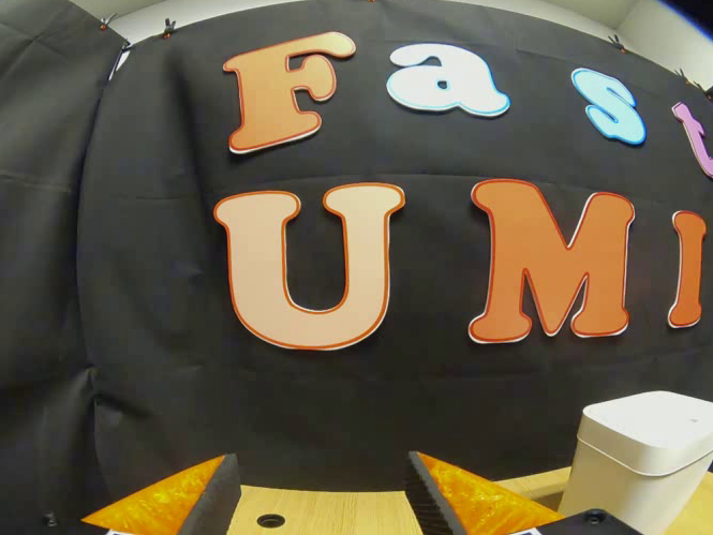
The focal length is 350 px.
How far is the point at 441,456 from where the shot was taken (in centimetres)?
55.9

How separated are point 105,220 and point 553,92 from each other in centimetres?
95.4

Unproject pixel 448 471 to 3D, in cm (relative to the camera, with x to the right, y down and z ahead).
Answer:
(4.0, 9.2, 11.3)

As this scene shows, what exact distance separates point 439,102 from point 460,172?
0.169m

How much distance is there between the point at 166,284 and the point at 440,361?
53.7 cm

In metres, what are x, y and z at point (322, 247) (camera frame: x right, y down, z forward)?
(-0.059, -0.041, 0.593)

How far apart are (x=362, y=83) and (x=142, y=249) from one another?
57.4 cm

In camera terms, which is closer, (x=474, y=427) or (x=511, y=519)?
(x=511, y=519)

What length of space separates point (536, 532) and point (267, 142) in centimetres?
69.8

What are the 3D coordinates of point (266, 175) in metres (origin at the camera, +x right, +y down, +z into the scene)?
(-0.164, -0.201, 0.611)

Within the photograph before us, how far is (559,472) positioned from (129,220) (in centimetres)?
110.7

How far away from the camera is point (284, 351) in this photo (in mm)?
576

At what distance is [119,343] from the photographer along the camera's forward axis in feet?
1.692

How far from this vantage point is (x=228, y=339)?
588mm

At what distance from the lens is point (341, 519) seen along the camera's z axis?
0.476 meters

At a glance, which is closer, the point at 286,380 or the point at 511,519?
the point at 511,519

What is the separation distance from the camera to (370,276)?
0.575 m

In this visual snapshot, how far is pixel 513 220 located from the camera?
0.547m

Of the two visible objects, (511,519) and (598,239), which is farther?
(598,239)

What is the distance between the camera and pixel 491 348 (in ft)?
1.834

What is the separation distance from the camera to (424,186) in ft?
1.883
